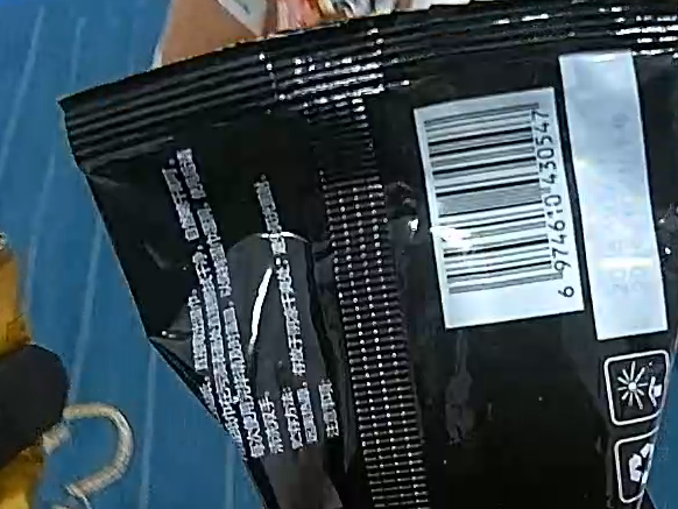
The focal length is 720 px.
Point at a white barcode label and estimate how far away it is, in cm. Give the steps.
Position in the image: (500, 205)
Endpoints: (484, 97), (516, 319)
Size in the image = √((516 - 484)² + (319 - 97)²) = 224 px
True size ≈ 2.8 cm
Distance from the camera = focal length × true size / size in the image = 720 × 2.8 / 224 = 9.0 cm
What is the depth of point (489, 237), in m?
0.088
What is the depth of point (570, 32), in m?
0.082
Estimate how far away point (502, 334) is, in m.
0.091
